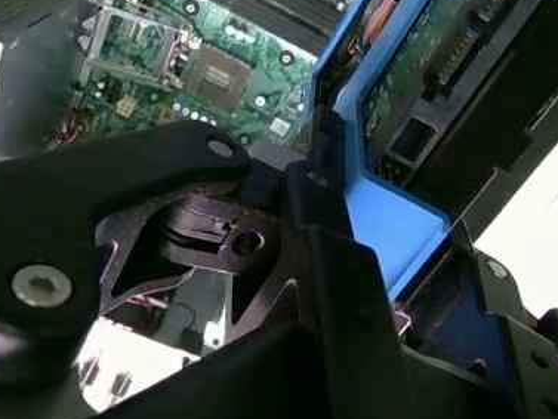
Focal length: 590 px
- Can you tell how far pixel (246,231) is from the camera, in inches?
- 4.4 in
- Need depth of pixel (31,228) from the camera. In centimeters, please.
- 7.7 cm
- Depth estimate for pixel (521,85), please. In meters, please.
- 0.120 m
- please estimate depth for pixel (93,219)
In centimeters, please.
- 8.2 cm
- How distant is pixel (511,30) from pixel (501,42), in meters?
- 0.003 m
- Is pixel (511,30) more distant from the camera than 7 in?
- nope
